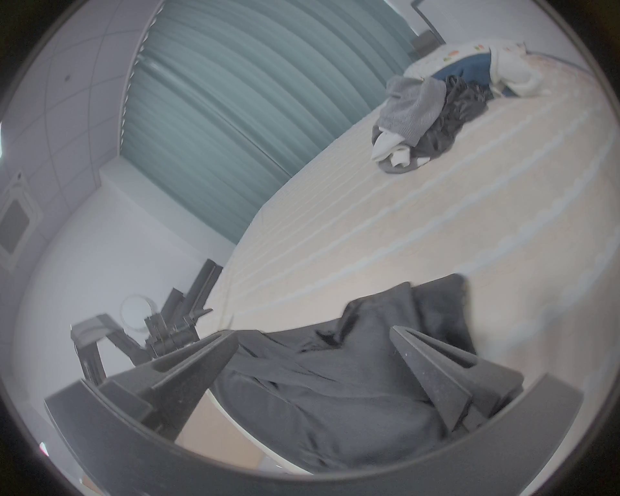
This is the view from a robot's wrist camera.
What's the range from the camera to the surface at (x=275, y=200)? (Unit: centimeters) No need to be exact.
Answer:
About 131 centimeters.
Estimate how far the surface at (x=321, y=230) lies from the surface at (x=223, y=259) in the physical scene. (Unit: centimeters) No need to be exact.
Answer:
About 250 centimeters.
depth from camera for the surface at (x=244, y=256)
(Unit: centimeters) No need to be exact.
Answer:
About 90 centimeters.
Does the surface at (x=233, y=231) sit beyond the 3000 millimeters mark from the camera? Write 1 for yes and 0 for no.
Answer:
0
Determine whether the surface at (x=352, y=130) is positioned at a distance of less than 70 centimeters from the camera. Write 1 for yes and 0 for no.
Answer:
0
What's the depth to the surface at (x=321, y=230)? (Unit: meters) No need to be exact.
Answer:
About 0.40 meters.
